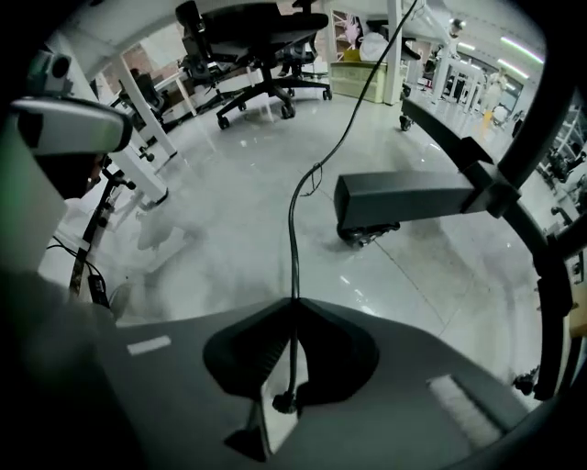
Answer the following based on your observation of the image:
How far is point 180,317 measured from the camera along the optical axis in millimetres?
171

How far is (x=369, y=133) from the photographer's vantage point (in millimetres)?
354

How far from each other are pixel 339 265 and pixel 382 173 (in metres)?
0.127

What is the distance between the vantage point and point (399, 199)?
10.0cm

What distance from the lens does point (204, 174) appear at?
1.195 feet

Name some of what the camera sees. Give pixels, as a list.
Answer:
- cable (293, 230)

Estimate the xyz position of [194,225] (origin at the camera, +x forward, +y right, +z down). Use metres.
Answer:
(0.263, -0.221, -0.016)

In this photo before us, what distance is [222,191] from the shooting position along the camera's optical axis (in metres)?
0.302

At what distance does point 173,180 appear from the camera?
0.402 metres

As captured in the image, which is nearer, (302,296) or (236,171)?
(302,296)

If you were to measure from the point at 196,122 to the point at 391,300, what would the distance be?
1.844 meters

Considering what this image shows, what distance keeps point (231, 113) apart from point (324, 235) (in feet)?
3.880

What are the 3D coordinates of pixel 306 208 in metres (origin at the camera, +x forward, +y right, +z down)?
(0.238, 0.019, -0.041)

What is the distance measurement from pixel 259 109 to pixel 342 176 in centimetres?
94.9

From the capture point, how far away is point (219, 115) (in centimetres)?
51.5

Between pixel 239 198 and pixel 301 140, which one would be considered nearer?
pixel 239 198

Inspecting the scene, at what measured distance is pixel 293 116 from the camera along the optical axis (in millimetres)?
479

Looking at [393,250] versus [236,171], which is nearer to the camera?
[393,250]
